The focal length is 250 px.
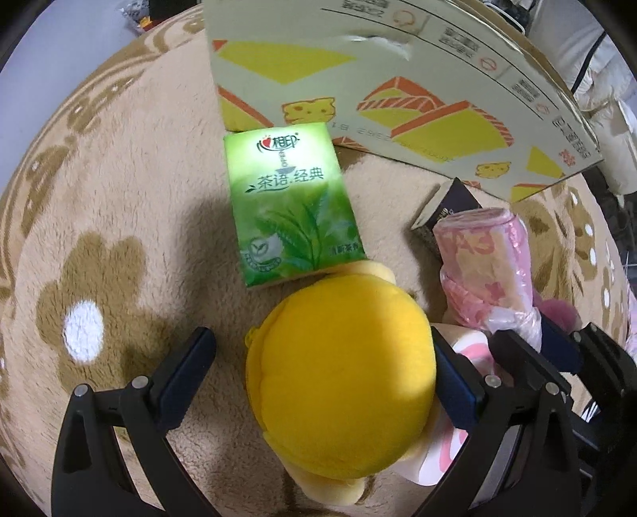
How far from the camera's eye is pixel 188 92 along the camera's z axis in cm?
13.7

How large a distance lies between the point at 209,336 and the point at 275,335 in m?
0.037

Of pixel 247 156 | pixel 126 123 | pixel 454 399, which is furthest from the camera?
pixel 126 123

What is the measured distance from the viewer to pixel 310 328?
0.270 feet

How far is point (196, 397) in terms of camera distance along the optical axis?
99 mm

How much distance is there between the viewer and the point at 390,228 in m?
0.138

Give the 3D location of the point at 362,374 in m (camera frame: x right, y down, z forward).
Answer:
(0.015, 0.037, 0.072)

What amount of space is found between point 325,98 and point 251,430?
0.170 metres

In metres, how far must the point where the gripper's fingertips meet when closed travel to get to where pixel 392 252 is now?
0.059

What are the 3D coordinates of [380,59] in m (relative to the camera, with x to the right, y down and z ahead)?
(0.027, -0.081, 0.072)

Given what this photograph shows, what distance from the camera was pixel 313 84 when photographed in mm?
92

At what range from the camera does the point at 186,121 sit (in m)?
0.131

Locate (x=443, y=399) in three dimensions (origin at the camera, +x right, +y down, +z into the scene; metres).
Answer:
(0.049, 0.054, 0.074)

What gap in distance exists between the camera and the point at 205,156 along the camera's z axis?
0.127 m

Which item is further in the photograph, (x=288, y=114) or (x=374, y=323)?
(x=288, y=114)

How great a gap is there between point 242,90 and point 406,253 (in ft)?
0.414

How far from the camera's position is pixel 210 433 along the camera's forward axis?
9.6cm

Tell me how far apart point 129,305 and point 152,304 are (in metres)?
0.015

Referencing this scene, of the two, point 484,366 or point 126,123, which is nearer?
point 484,366

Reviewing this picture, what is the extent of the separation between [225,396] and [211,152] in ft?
0.448

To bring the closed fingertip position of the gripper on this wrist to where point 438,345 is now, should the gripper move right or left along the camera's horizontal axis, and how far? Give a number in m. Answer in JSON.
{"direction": "right", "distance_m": 0.051}

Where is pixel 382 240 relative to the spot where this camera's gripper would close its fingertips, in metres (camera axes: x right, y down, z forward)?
(0.038, -0.045, 0.005)

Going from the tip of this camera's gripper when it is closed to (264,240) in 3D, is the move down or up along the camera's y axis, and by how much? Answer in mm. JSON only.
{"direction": "up", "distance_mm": 42}

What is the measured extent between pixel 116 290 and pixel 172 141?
0.323 feet

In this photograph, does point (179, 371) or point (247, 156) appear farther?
point (247, 156)

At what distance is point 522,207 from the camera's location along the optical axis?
0.557 ft

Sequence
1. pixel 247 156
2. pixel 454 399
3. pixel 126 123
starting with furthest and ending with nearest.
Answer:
pixel 126 123
pixel 247 156
pixel 454 399
